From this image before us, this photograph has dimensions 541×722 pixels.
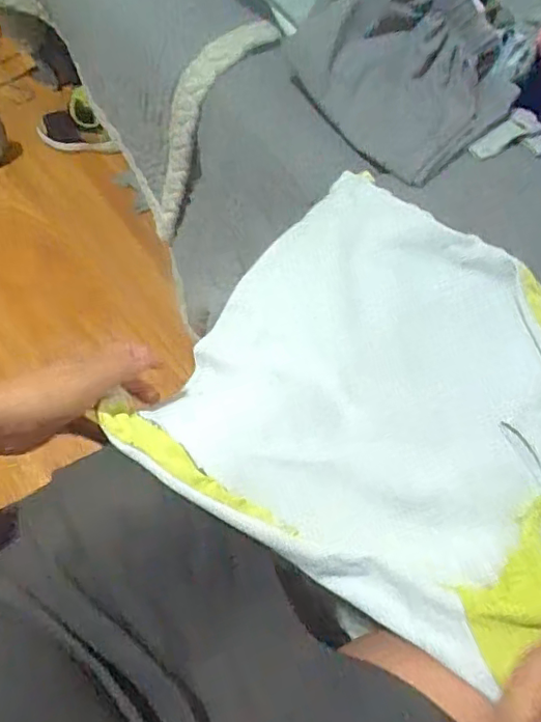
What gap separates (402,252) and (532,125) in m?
0.21

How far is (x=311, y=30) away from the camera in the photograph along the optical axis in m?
0.61

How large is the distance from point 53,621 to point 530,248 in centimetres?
49.9

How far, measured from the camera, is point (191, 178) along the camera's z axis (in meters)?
0.81

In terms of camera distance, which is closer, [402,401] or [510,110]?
[402,401]

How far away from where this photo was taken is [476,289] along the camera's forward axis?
49.8 cm

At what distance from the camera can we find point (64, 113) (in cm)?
116.4

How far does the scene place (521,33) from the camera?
0.61m

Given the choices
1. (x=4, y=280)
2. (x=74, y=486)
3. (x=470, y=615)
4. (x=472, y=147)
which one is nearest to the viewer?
(x=470, y=615)

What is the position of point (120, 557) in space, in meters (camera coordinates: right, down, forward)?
(-0.102, 0.134, 0.405)

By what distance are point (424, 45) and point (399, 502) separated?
46.3 cm

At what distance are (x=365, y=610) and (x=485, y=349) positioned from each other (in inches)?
8.79

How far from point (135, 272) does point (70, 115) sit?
1.205ft

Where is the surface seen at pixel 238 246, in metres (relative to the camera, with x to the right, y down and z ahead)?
(-0.043, -0.157, 0.799)

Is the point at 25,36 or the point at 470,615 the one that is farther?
the point at 25,36

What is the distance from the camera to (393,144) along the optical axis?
603mm

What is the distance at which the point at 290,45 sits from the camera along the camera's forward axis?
625 mm

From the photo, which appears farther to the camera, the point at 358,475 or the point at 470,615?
the point at 358,475

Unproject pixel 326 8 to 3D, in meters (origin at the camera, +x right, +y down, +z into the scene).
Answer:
(0.058, -0.364, 0.597)

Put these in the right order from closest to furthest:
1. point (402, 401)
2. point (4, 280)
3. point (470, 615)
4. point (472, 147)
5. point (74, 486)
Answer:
point (470, 615), point (74, 486), point (402, 401), point (472, 147), point (4, 280)

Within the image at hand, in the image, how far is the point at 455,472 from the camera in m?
0.46

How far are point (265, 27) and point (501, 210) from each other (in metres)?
0.34

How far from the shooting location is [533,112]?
0.59m
